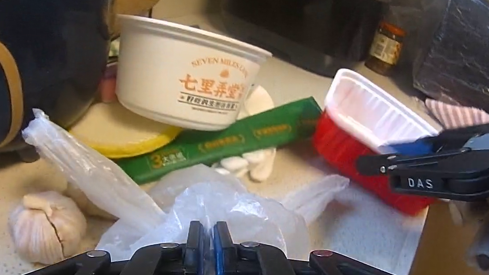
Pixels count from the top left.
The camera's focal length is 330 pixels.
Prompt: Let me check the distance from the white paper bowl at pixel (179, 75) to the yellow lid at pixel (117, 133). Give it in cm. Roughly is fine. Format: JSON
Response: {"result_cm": 8}

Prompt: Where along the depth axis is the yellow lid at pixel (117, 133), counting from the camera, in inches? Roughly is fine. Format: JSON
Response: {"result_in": 11}

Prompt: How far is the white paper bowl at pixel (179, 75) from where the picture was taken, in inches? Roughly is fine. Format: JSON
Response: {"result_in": 10}

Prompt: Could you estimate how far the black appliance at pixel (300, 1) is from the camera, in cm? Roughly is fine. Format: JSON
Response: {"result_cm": 53}

